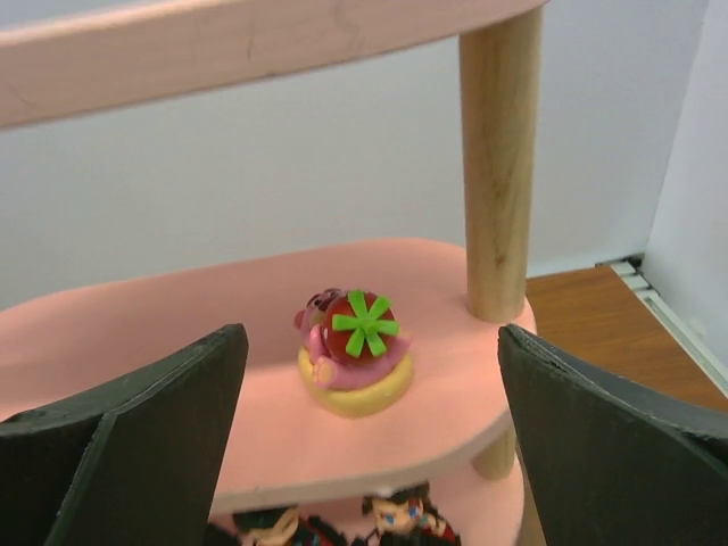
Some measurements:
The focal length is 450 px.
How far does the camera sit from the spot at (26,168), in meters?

0.450 meters.

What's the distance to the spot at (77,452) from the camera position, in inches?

2.6 inches.

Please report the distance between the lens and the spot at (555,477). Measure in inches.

4.0 inches.

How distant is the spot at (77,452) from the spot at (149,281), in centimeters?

28.4 centimeters.

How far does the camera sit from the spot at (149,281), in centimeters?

32.4 centimeters.

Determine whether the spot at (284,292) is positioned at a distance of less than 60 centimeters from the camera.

Yes.

